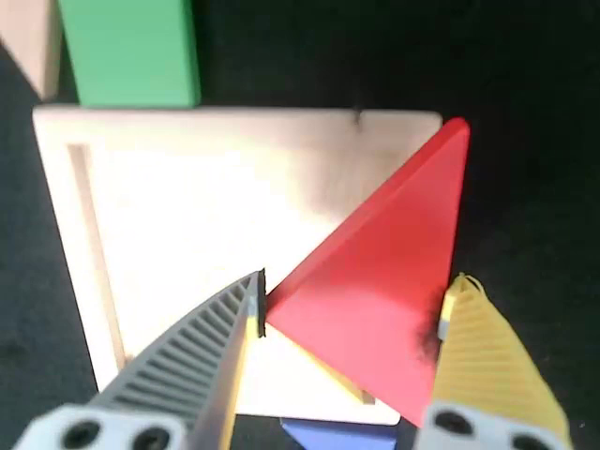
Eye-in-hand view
* **farthest of the square wooden tray at (188, 216) and the surface at (256, 380):** the surface at (256, 380)
* **camera range to the surface at (508, 344):** 9.5 centimeters
* **the large red triangle at (375, 272) camera depth:** 11.0 centimeters
* **the surface at (594, 424) depth from viewpoint:** 16.9 centimeters
